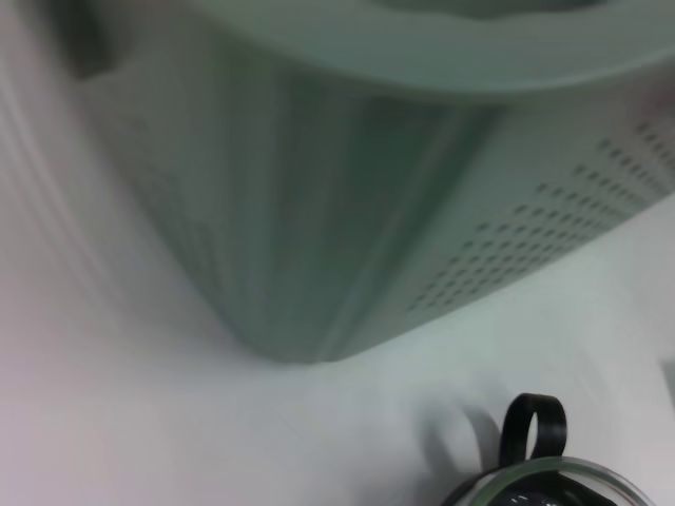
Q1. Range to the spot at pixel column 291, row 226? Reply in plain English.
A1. The spot at pixel column 291, row 226 is at a depth of 11.9cm.

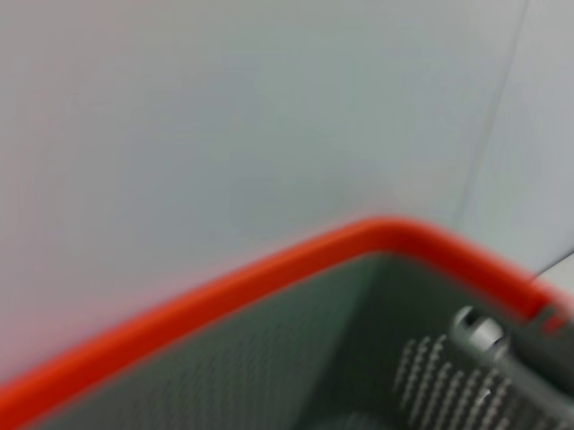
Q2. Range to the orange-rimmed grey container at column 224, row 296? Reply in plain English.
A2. The orange-rimmed grey container at column 224, row 296 is at a depth of 32.2cm.

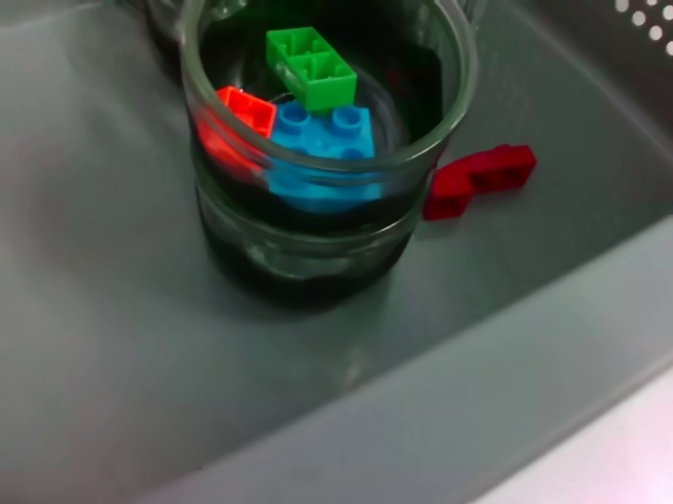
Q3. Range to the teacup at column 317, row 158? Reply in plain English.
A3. The teacup at column 317, row 158 is at a depth of 15.2cm.

